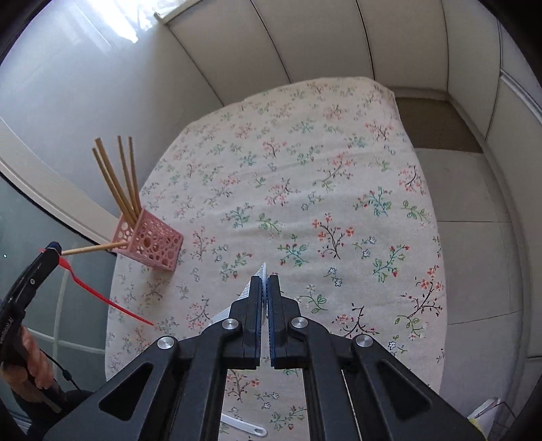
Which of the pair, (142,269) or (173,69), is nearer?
(142,269)

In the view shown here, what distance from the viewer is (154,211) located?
430mm

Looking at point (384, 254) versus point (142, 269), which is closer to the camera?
point (384, 254)

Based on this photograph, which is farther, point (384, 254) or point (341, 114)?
point (341, 114)

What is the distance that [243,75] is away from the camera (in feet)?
2.655

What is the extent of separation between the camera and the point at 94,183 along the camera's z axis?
0.447m

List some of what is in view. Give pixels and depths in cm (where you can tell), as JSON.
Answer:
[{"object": "white rice paddle", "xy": [258, 273]}, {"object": "floral cloth", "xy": [305, 169], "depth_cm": 31.7}, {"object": "pink perforated utensil holder", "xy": [148, 243], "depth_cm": 28.2}]

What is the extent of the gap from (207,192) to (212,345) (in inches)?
13.96

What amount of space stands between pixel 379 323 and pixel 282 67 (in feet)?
3.292

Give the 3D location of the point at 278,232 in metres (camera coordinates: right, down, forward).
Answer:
(0.019, 0.004, 0.280)

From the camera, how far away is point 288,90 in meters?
0.438

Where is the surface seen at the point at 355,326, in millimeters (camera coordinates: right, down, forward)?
(97, 104, 190)

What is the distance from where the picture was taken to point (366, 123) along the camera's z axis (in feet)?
1.010

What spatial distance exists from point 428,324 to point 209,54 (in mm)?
1170

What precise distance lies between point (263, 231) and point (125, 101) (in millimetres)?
681

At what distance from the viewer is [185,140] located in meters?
0.539

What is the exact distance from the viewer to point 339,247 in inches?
9.30

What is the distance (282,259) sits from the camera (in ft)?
0.859
